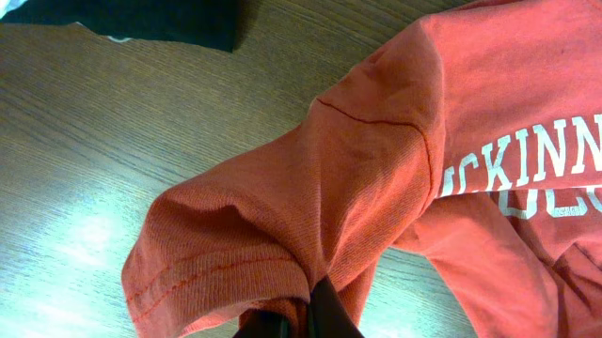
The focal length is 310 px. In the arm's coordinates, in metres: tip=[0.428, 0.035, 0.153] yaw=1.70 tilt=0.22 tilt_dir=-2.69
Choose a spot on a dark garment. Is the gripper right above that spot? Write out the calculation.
Dark garment: pixel (191, 22)
Where the gripper would land: (315, 162)
Gap right in the picture ~ -0.088 m
Gap up in the picture ~ 0.104 m
Picture right, in the arm's axes = (cos(yaw), sin(yaw)) = (cos(1.70), sin(1.70)) = (-0.129, 0.992)
Picture up, in the arm's axes = (-sin(yaw), cos(yaw)) = (-0.992, -0.129)
Move = gap right * picture right + gap up * picture up = -0.088 * (-0.129, 0.992) + 0.104 * (-0.992, -0.129) = (-0.092, -0.101) m
New position = tip + move = (0.428, 0.035) + (-0.092, -0.101) = (0.336, -0.066) m
Distance to move = sqrt((-0.092)**2 + (-0.101)**2) = 0.137 m
Lined up (within 0.02 m)? 0.137 >= 0.02, so no
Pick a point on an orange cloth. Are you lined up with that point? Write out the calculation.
Orange cloth: pixel (463, 115)
Where the gripper would land: (315, 162)
Gap right in the picture ~ 0.109 m
Gap up in the picture ~ 0.041 m
Picture right, in the arm's axes = (cos(yaw), sin(yaw)) = (cos(1.70), sin(1.70)) = (-0.129, 0.992)
Picture up, in the arm's axes = (-sin(yaw), cos(yaw)) = (-0.992, -0.129)
Move = gap right * picture right + gap up * picture up = 0.109 * (-0.129, 0.992) + 0.041 * (-0.992, -0.129) = (-0.055, 0.103) m
New position = tip + move = (0.428, 0.035) + (-0.055, 0.103) = (0.373, 0.138) m
Distance to move = sqrt((-0.055)**2 + 0.103**2) = 0.117 m
Lined up (within 0.02 m)? 0.117 >= 0.02, so no
